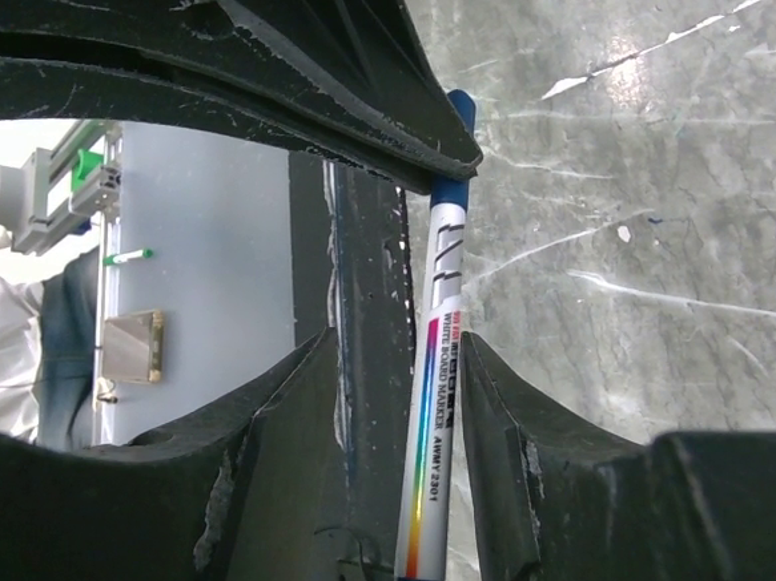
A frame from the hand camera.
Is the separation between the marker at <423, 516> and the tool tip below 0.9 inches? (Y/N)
N
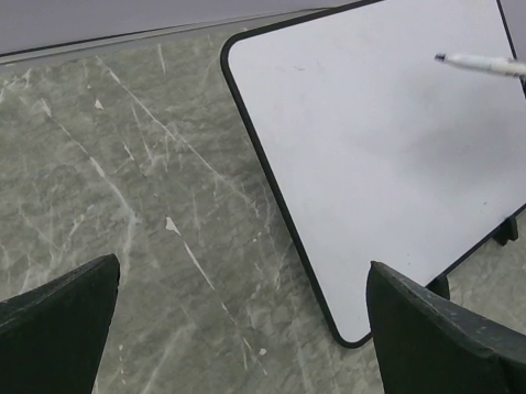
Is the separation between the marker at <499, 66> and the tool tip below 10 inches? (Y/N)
Y
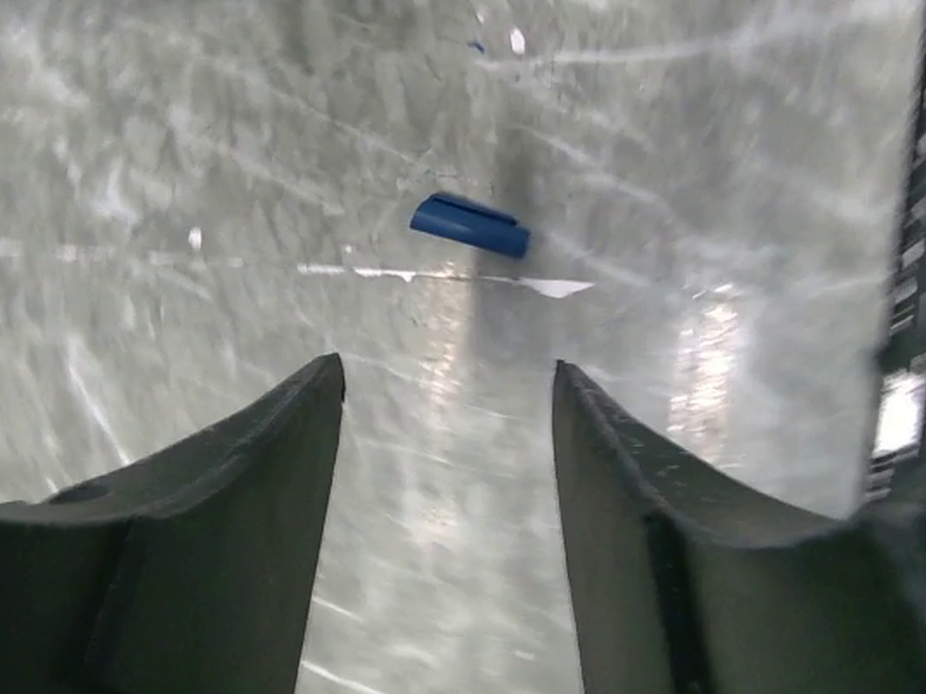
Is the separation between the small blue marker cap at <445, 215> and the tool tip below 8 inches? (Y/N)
Y
